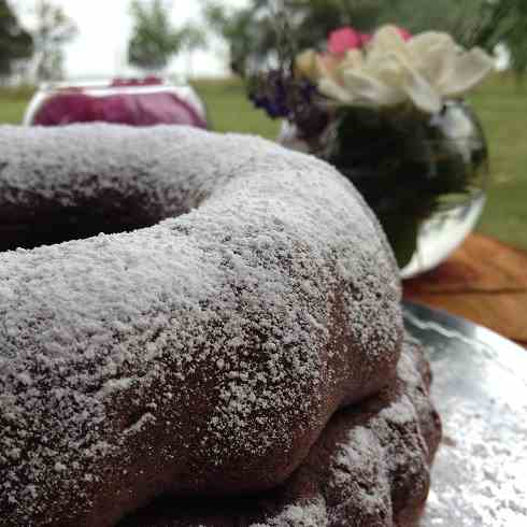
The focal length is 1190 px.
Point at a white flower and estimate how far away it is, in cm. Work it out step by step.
Position in the image: (398, 71)
Edge pixels: (301, 71), (493, 67)
Size in pixels = sqrt((493 - 301)**2 + (71 - 67)**2) = 192 px
Actual size ~ 10.6 cm
Distance = focal length * actual size / size in pixels = 1190 * 10.6 / 192 = 65.7 cm
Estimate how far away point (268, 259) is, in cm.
43.6
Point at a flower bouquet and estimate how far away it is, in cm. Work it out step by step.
Position in the image: (386, 120)
Edge pixels: (298, 54), (479, 187)
Size in pixels = sqrt((479 - 298)**2 + (187 - 54)**2) = 225 px
Actual size ~ 12.7 cm
Distance = focal length * actual size / size in pixels = 1190 * 12.7 / 225 = 67.2 cm
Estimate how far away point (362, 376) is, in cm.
47.1
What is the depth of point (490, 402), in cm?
55.0
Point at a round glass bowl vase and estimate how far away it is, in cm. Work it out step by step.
Position in the image: (412, 176)
Edge pixels: (285, 125), (476, 222)
Size in pixels = sqrt((476 - 285)**2 + (222 - 125)**2) = 214 px
Actual size ~ 12.2 cm
Distance = focal length * actual size / size in pixels = 1190 * 12.2 / 214 = 67.8 cm
